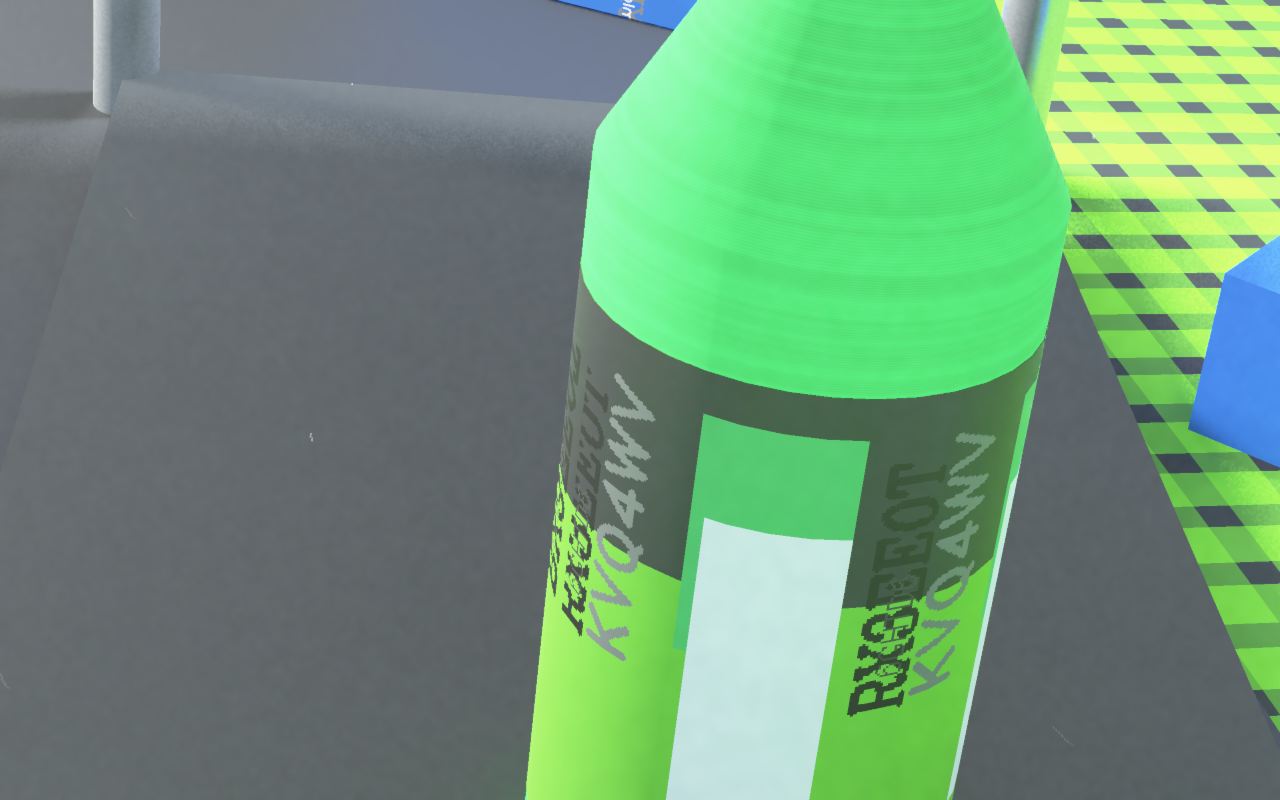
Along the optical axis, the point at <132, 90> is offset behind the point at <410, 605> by 19.1 cm.
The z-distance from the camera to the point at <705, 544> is 35.8 cm.
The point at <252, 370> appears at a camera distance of 55.3 cm.
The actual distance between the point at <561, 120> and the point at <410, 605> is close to 23.3 cm.
